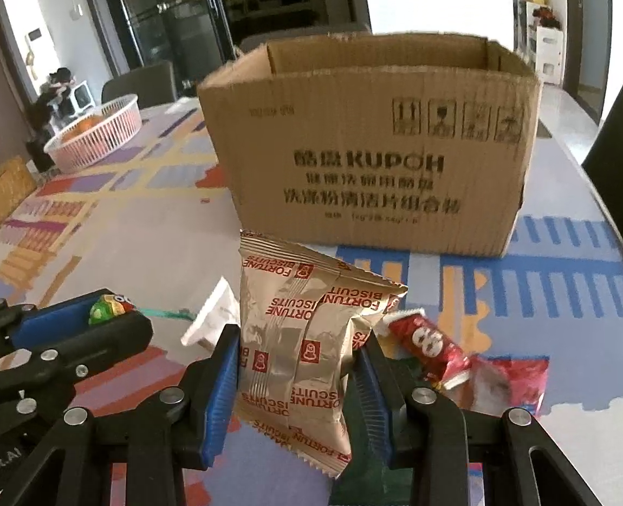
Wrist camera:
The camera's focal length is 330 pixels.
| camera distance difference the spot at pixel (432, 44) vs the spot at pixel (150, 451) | 20.0 centimetres. |
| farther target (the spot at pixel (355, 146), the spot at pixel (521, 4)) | The spot at pixel (521, 4). |
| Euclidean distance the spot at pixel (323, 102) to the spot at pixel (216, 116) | 8.1 centimetres. |
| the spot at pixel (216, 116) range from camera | 21.9 centimetres. |
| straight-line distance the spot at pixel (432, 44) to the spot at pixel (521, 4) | 387.0 centimetres. |
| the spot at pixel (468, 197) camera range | 21.0 centimetres. |
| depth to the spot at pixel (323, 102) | 19.1 centimetres. |
